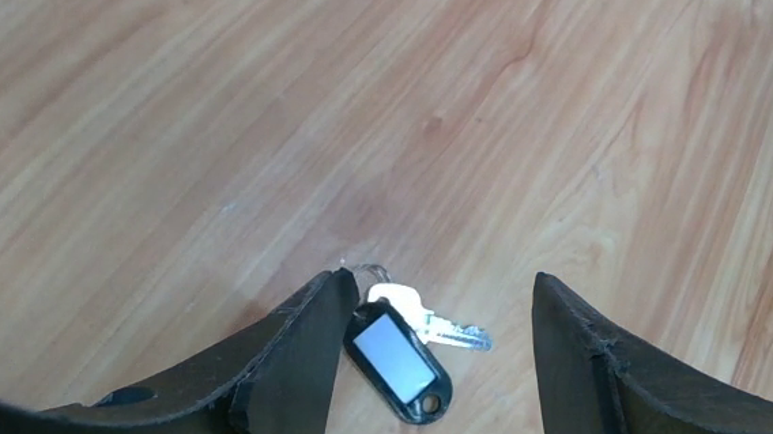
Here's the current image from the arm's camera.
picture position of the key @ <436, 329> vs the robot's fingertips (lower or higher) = lower
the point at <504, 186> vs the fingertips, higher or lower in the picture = higher
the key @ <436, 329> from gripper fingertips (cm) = 7
